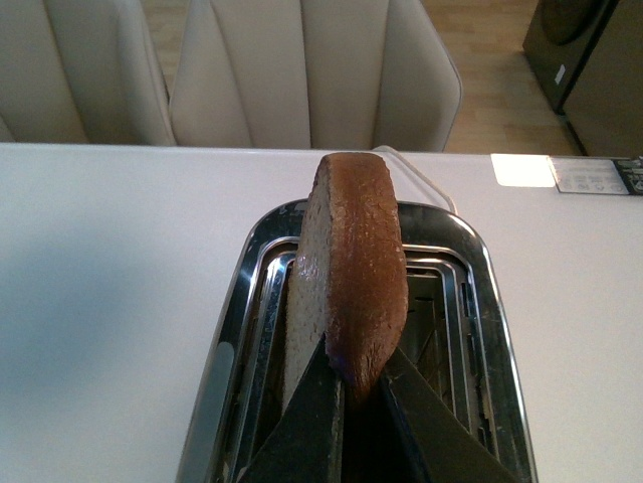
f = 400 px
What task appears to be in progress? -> A slice of bread is being placed into or removed from a toaster.
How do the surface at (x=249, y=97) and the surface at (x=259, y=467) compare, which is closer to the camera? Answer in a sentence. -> Of the surface at (x=249, y=97) and the surface at (x=259, y=467), the one in front from the camera's view is the surface at (x=259, y=467).
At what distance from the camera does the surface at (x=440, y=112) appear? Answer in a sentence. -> The surface at (x=440, y=112) lies at roughly 26.8 in from the camera.
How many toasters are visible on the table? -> There is one toaster on the table.
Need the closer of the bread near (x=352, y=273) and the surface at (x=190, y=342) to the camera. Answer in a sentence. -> Looking at the bread near (x=352, y=273) and the surface at (x=190, y=342), the camera sits closer to the bread near (x=352, y=273).
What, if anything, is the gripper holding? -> The gripper is holding a slice of bread.
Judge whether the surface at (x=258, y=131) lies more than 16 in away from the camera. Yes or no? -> yes
